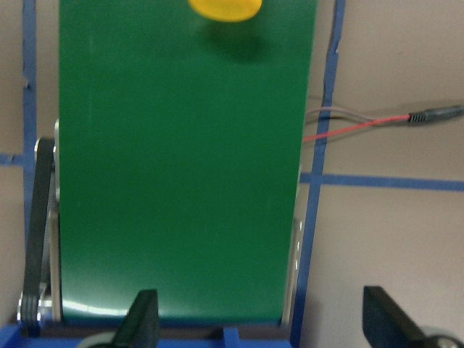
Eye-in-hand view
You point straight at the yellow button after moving 0.016 m left and 0.141 m up.
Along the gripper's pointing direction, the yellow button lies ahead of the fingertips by 0.041 m.
